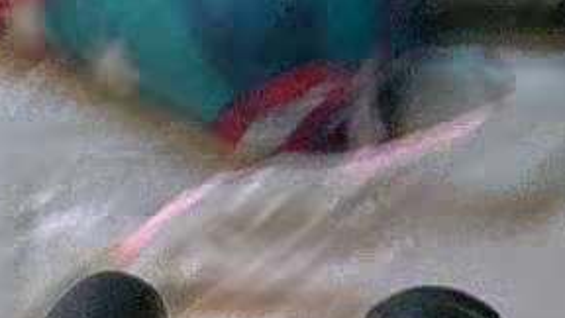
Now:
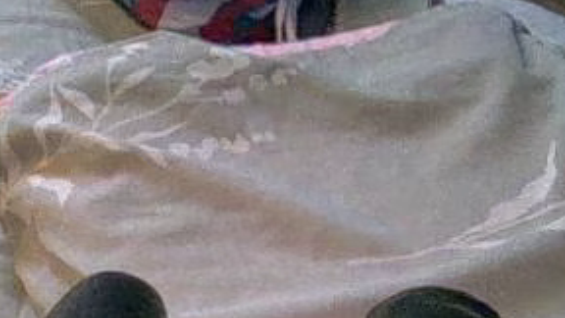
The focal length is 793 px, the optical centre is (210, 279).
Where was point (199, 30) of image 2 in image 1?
[280, 146]
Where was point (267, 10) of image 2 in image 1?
[346, 113]
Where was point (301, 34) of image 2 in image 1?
[377, 133]
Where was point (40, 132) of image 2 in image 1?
[180, 280]
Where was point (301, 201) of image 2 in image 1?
hidden
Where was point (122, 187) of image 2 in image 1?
out of view
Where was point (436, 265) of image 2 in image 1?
out of view
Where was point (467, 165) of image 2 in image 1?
out of view
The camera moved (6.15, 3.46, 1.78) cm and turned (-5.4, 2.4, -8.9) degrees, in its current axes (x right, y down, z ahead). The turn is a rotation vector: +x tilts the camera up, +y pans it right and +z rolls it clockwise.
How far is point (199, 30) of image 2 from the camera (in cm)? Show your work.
Match in image 1: (280, 146)
Lens distortion: small
Without the rotation = (280, 146) rotated by (5.4, -2.4, 8.9) degrees = (274, 79)
Shift in x = 274 − 199 = 75 px
Pixels from centre = 274 − 210 = 64 px
Depth = (focal length × move right − pixels from centre × move ahead) / shift = (793 × 6.15 − 64 × 1.78) / 75 = (4876.95 − 113.92) / 75 = 4763.03 / 75 = 63.5 cm
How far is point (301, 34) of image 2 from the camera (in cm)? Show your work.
Match in image 1: (377, 133)
Lens distortion: small
Without the rotation = (377, 133) rotated by (5.4, -2.4, 8.9) degrees = (372, 82)
Shift in x = 372 − 301 = 71 px
Pixels from centre = 372 − 210 = 162 px
Depth = (focal length × move right − pixels from centre × move ahead) / shift = (793 × 6.15 − 162 × 1.78) / 71 = (4876.95 − 288.36) / 71 = 4588.59 / 71 = 64.6 cm
